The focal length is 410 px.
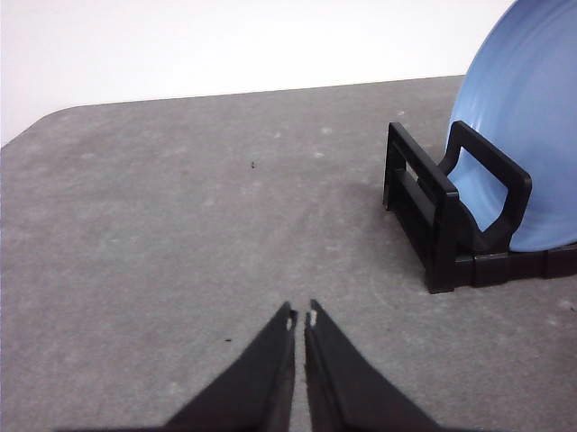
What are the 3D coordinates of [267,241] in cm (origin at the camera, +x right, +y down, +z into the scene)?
(-2.8, 2.3, 34.7)

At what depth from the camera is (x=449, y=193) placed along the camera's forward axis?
243 mm

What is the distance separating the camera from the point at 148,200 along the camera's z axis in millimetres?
419

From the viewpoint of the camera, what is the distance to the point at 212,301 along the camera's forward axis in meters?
0.292

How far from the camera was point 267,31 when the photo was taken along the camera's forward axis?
65.7 centimetres

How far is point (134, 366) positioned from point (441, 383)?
0.587 ft

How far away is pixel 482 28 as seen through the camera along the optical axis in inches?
26.48

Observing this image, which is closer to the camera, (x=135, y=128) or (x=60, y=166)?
(x=60, y=166)

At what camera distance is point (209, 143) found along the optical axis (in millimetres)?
533

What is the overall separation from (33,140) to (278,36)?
0.395 m

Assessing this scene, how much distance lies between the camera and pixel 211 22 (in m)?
0.646

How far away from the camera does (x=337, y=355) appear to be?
9.1 centimetres

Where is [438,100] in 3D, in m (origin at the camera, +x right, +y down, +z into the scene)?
(0.204, -0.170, 0.606)

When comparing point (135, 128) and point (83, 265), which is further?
point (135, 128)

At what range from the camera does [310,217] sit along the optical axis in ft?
1.220

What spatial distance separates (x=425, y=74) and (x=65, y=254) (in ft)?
2.013

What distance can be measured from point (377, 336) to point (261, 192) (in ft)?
0.685

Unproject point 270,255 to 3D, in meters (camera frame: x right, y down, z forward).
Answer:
(-0.024, 0.032, 0.331)

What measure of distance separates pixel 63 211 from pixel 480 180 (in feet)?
1.290

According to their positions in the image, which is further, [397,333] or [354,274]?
[354,274]

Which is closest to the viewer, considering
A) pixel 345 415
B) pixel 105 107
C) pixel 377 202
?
pixel 345 415

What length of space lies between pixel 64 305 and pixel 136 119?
401 millimetres

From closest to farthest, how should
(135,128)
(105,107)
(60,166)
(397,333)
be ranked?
(397,333), (60,166), (135,128), (105,107)
